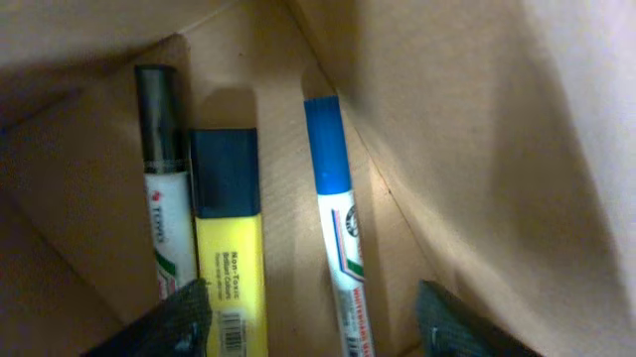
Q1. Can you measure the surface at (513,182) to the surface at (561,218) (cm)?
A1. Roughly 1.0 cm in a straight line.

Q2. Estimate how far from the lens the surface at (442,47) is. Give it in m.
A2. About 0.057 m from the camera.

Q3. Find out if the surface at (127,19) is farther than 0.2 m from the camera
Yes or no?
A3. No

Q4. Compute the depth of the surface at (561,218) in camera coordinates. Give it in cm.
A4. The depth is 5.5 cm.

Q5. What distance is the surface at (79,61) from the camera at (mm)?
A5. The depth is 99 mm.

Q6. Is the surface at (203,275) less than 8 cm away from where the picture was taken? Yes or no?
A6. No

